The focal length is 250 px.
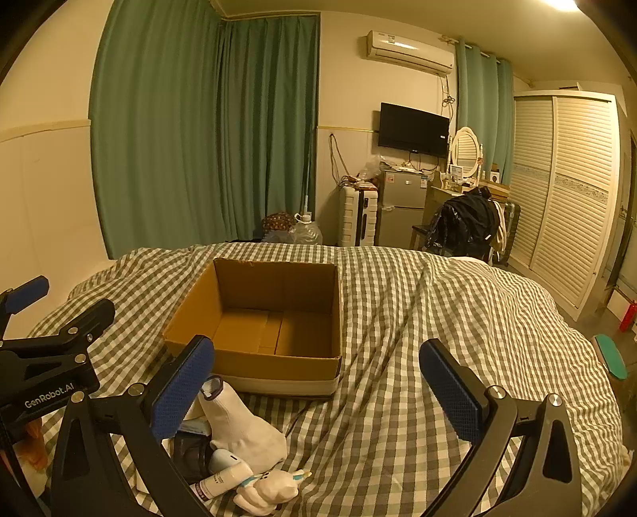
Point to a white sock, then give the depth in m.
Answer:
[243, 430], 0.214 m

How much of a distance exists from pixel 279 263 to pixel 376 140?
6.915ft

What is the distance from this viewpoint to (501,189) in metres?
1.759

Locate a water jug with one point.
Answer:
(307, 231)

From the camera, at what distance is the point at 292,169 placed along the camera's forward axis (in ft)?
7.355

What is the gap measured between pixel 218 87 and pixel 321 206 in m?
1.587

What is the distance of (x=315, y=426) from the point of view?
26.9cm

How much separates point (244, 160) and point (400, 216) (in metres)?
1.523

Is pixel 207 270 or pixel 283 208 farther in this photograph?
pixel 283 208

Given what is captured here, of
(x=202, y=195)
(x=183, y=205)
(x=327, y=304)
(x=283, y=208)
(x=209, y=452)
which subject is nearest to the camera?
(x=209, y=452)

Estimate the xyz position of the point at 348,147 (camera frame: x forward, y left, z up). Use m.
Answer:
(2.077, -0.275, 1.108)

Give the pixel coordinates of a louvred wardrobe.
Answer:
(565,191)

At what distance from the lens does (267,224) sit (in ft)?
7.556

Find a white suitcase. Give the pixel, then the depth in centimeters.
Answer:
(358, 217), 193.1 centimeters

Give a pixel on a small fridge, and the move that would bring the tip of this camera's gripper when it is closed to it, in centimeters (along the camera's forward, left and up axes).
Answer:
[402,207], offset (181.2, -70.4, 53.9)

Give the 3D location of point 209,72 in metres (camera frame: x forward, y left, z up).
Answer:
(1.489, 0.962, 1.712)

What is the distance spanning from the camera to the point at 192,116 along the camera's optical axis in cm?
138.2

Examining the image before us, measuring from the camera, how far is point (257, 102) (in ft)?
6.237

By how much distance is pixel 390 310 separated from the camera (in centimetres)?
41.6

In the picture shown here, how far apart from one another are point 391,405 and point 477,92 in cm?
295.8

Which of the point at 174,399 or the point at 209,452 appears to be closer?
the point at 174,399

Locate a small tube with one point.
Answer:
(223,479)

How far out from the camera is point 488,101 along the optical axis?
5.652 feet
